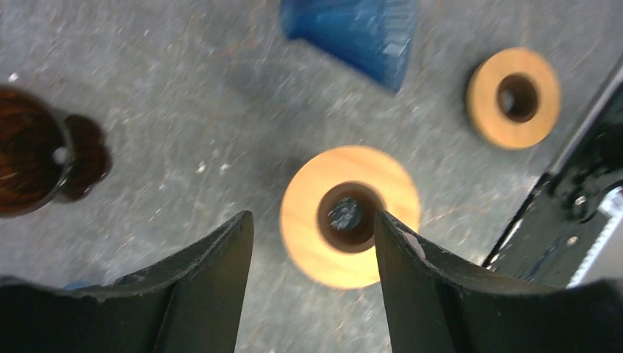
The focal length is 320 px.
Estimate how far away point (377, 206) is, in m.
0.272
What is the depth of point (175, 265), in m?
0.084
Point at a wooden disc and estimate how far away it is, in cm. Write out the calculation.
Location: (353, 172)
Opposite edges: (304, 271), (390, 157)
Apparent span = √((390 - 304)² + (271 - 157)²) = 143 px
Physical span ≈ 12.0 cm
Distance = focal length × physical span / apparent span = 320 × 12.0 / 143 = 26.9 cm
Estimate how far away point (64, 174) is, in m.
0.252
